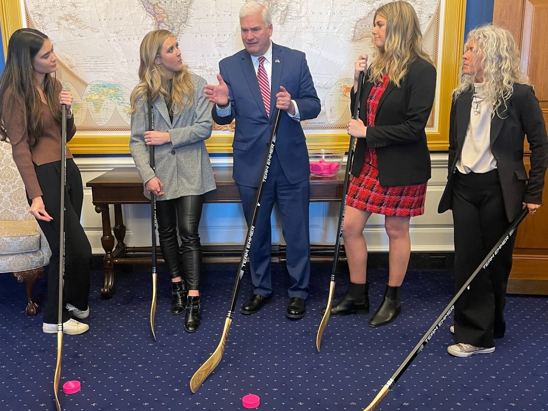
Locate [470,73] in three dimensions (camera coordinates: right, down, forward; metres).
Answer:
(0.95, -0.63, 2.69)

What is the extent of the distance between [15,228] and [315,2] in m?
2.41

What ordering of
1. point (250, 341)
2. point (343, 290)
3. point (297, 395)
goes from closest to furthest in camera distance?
point (297, 395), point (250, 341), point (343, 290)

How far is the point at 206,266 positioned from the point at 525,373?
2276 millimetres

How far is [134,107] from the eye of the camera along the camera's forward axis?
9.83ft

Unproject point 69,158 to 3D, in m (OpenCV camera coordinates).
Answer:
(-1.13, -0.26, 3.06)

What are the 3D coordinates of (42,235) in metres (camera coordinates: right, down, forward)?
(-1.38, 0.18, 3.31)

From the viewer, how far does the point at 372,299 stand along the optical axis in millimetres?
3508

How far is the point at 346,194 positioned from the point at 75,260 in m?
1.50

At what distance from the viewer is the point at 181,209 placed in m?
3.10

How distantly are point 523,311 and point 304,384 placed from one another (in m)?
1.55

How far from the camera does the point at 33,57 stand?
2.76 m

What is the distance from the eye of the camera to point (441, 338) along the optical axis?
117 inches

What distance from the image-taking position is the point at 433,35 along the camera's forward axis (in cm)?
370

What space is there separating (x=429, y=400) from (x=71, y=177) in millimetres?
2124

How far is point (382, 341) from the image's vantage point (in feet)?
9.64

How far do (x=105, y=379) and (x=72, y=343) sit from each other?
0.48 metres

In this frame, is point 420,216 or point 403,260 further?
point 420,216

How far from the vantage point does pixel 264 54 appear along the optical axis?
3045mm

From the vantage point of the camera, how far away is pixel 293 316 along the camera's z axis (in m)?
3.19

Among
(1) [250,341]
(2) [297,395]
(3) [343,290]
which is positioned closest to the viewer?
(2) [297,395]

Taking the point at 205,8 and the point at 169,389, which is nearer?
the point at 169,389

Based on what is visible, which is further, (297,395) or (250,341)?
(250,341)
